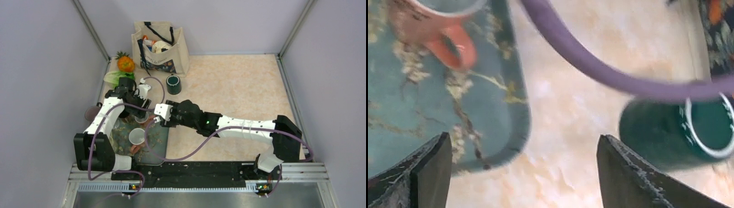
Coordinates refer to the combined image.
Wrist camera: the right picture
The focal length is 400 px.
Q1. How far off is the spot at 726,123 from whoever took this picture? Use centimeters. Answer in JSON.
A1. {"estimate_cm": 39.0}

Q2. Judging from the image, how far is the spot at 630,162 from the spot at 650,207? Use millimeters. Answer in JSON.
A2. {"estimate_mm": 29}

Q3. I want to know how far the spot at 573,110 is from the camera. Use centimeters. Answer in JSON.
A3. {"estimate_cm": 40.4}

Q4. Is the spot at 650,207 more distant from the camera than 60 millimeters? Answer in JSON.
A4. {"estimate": true}

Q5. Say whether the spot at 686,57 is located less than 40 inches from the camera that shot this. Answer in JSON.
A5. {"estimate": true}

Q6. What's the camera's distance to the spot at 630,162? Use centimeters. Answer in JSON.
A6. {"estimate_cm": 11.4}

